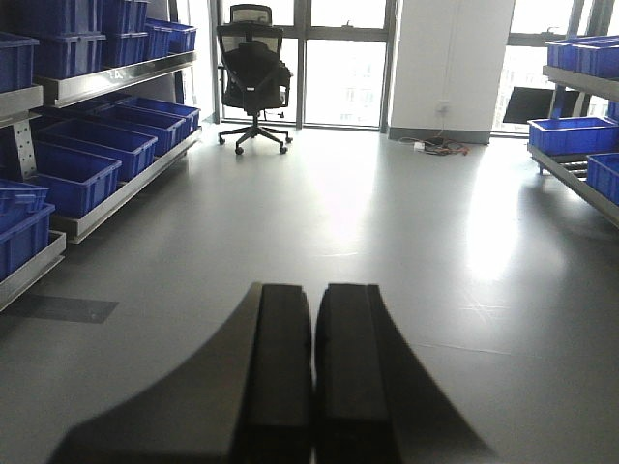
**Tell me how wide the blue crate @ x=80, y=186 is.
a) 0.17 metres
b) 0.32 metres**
b)

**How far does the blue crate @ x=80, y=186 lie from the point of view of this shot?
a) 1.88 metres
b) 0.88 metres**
a)

